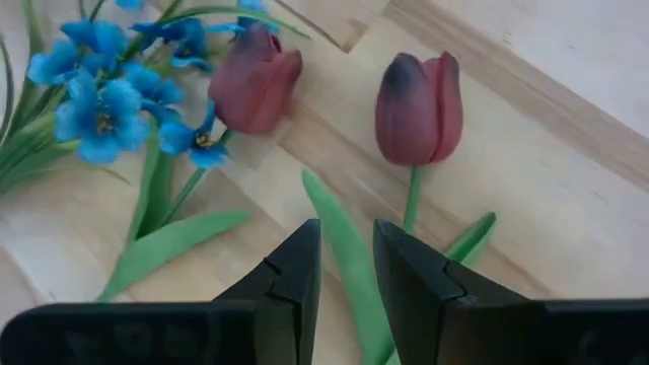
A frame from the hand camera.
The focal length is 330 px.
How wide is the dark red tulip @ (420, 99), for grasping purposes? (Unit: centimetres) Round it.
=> 3 centimetres
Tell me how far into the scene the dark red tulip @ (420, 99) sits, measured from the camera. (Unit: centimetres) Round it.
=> 13 centimetres
